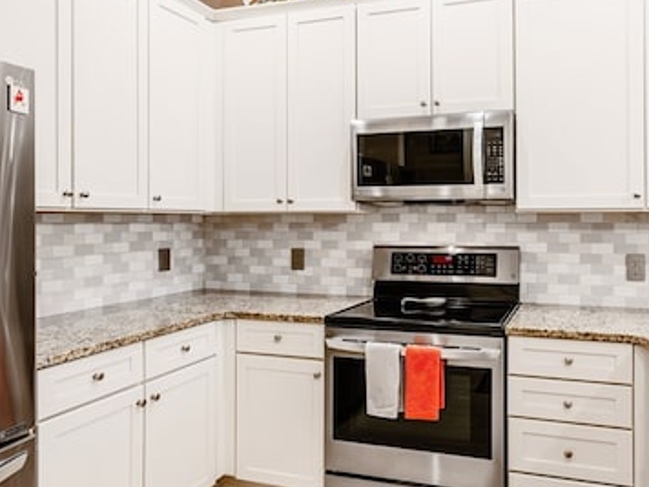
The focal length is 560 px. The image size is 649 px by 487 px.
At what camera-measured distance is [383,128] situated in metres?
2.53

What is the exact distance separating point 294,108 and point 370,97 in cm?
41

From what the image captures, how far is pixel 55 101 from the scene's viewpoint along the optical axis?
218 cm

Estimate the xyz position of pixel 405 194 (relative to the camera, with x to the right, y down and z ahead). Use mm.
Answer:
(376, -225, 2524)

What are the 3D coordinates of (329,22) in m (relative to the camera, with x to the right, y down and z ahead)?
(0.03, -1.06, 2.70)

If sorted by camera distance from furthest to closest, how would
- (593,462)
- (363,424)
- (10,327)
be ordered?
(363,424), (593,462), (10,327)

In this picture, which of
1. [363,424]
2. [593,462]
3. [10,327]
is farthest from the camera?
[363,424]

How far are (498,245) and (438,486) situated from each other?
44.0 inches

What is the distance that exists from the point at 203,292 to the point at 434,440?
5.59 ft

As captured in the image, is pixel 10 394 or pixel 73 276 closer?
pixel 10 394

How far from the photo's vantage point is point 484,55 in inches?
93.2

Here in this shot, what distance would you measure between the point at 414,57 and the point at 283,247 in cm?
129

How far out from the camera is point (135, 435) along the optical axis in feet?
7.37

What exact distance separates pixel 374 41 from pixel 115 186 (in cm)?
129

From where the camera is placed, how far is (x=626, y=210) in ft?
7.16

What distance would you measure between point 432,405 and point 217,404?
1.04 meters

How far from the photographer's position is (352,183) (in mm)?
2641

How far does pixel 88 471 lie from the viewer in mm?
2049

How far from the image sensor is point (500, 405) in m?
2.12

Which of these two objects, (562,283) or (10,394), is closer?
(10,394)

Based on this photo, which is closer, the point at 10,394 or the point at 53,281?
the point at 10,394

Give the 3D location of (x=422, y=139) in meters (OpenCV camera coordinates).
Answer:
(0.44, -0.47, 2.47)

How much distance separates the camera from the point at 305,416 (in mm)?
2522
